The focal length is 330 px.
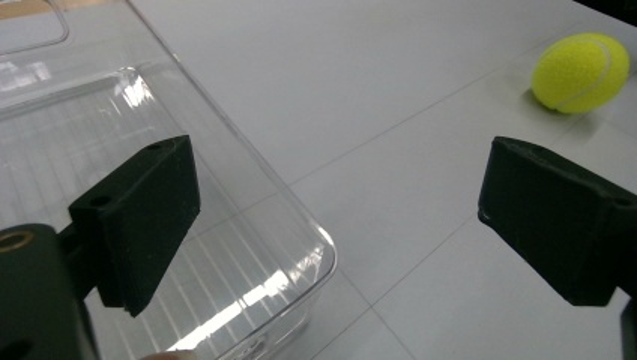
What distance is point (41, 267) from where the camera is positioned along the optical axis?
2.06 inches

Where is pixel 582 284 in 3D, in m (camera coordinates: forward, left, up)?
(0.067, -0.055, -0.022)

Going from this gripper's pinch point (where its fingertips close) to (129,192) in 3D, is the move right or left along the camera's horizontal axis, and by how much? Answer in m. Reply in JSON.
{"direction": "left", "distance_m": 0.043}

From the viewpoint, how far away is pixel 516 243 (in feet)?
0.27

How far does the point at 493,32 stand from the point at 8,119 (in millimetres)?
479

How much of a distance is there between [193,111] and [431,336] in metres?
0.22

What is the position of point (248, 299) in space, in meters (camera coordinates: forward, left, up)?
(0.171, 0.037, -0.063)

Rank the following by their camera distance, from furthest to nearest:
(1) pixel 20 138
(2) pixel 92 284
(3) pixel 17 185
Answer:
1. (1) pixel 20 138
2. (3) pixel 17 185
3. (2) pixel 92 284

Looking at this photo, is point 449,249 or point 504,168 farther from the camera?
point 449,249

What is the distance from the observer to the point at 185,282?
17.1 centimetres

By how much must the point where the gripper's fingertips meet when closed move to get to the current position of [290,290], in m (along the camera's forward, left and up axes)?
(0.068, 0.020, -0.064)

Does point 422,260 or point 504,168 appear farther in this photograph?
point 422,260

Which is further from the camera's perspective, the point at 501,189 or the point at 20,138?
the point at 20,138

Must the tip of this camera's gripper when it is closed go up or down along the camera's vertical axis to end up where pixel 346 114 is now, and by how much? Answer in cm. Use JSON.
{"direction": "up", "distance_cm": 4.9}

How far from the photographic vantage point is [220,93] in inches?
10.43

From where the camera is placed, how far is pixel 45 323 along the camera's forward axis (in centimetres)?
4.3

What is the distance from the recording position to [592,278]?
66 mm

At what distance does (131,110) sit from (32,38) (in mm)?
140

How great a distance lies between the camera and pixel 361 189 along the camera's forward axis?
0.735 ft

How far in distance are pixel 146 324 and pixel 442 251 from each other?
0.17 meters

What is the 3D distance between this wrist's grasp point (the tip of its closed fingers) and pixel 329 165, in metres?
0.13

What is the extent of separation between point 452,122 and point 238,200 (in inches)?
7.63

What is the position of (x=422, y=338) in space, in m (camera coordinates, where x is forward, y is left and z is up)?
(0.173, -0.056, -0.084)

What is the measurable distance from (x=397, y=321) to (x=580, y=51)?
26.6 centimetres

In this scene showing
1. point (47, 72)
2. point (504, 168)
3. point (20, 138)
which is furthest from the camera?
point (47, 72)

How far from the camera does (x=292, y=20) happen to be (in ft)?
1.15

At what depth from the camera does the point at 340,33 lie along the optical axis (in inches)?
13.60
